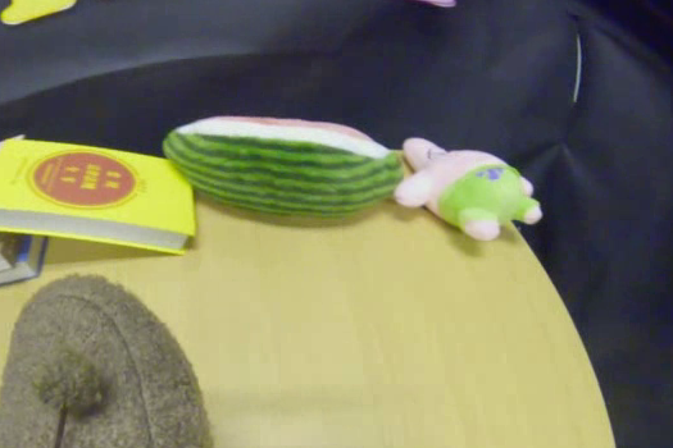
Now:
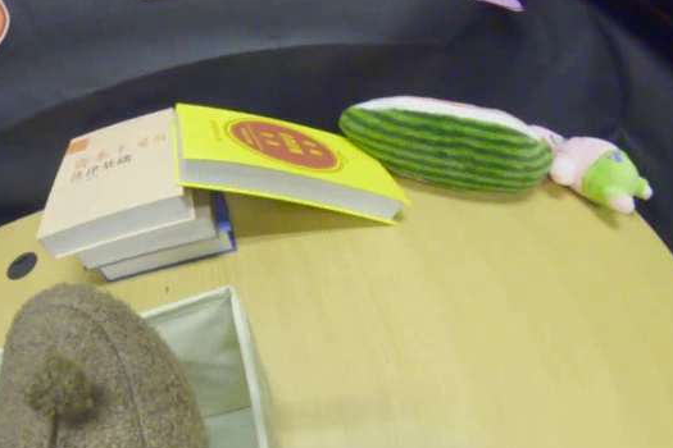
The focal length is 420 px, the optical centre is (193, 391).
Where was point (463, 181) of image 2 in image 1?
[267, 206]
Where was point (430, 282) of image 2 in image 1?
[188, 314]
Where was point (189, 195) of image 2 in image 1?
out of view
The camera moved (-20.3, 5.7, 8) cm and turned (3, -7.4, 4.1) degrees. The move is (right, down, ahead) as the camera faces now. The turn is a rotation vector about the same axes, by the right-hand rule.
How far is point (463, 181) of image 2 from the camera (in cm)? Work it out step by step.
Match in image 1: (267, 206)
Lens distortion: too large to triangulate
Depth ≈ 38.0 cm
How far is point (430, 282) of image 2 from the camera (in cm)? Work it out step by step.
Match in image 1: (188, 314)
Lens distortion: too large to triangulate
Depth ≈ 38.1 cm
